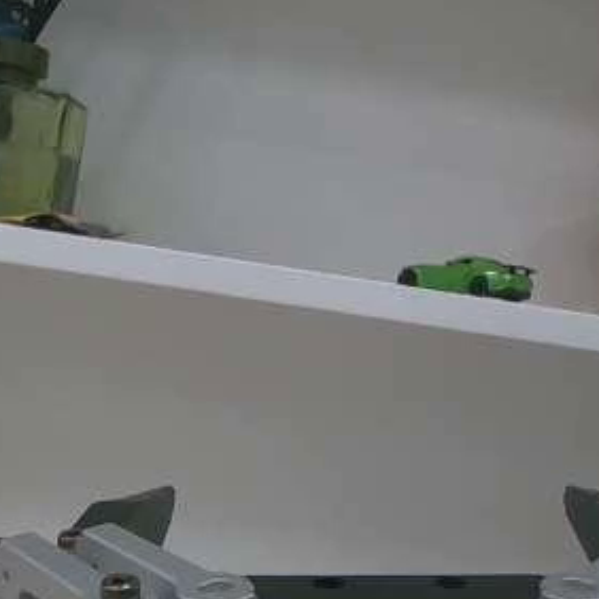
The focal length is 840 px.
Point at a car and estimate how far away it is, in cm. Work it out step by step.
Position in the image: (464, 277)
Edge pixels: (406, 266), (532, 284)
Span in the image = sqrt((532 - 406)**2 + (284 - 266)**2) = 127 px
Actual span ~ 7.6 cm
Distance from the camera = focal length * actual span / span in the image = 840 * 7.6 / 127 = 50.3 cm
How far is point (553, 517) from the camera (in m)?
0.67
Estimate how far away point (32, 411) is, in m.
0.64
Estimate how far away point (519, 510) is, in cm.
67.1
